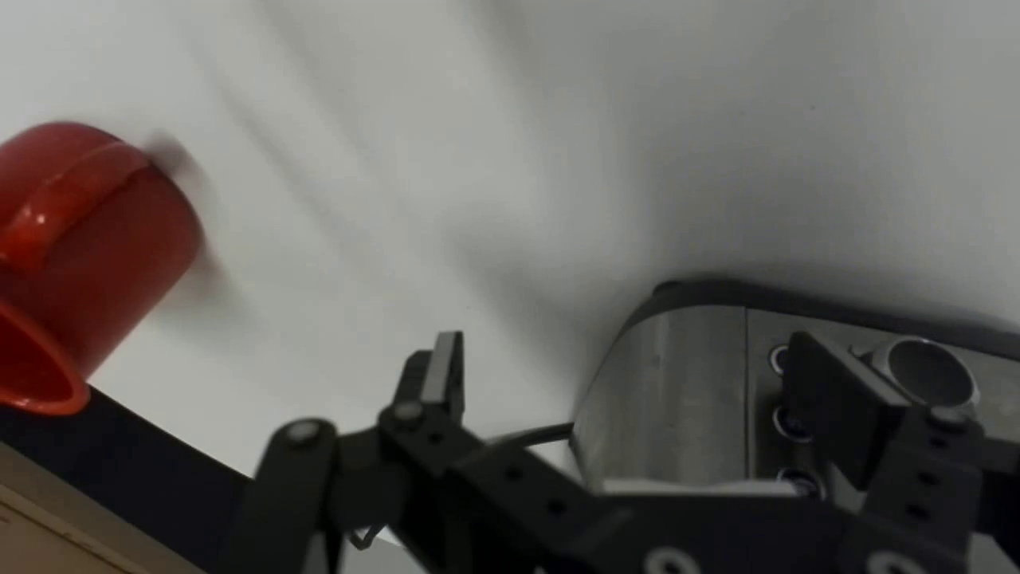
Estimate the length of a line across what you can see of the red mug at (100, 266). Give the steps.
True span ≈ 9.0 cm
Edges: (100, 131), (100, 363)
Apparent span = 363 − 131 = 232 px
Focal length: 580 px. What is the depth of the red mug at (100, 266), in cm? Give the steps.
Distance from the camera = focal length × true span ÷ apparent span = 580 × 9.0 ÷ 232 = 22.5 cm
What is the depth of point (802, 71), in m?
0.151
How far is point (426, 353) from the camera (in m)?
0.150
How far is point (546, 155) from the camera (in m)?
0.187
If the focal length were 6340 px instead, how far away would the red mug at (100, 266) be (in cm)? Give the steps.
Distance from the camera = focal length × true span ÷ apparent span = 6340 × 9.0 ÷ 232 = 245.9 cm
